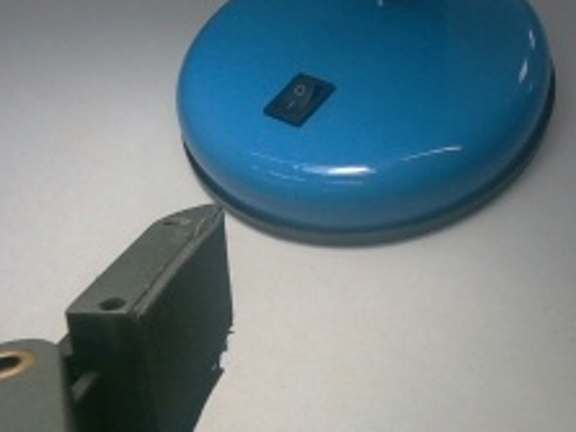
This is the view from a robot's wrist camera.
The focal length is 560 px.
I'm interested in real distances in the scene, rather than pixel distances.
What's the straight distance from point (238, 340) over to point (27, 135)?
13.9 cm
Locate the black rocker switch with one point. Answer "absent" if you can't see it.
(298, 97)
